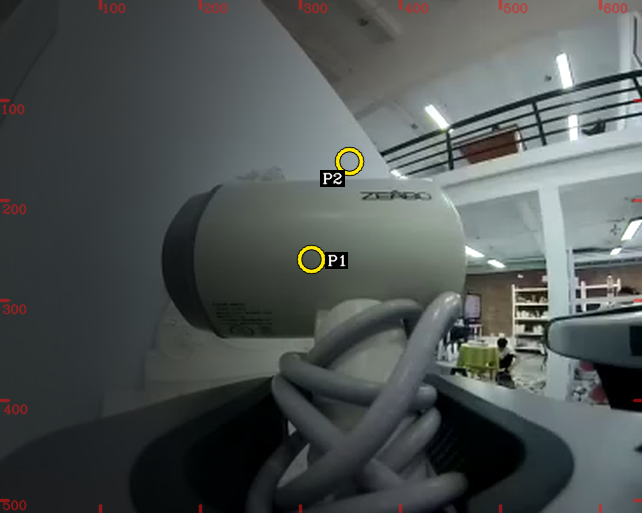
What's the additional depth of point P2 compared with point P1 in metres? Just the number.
1.35

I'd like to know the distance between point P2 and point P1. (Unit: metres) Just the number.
1.46

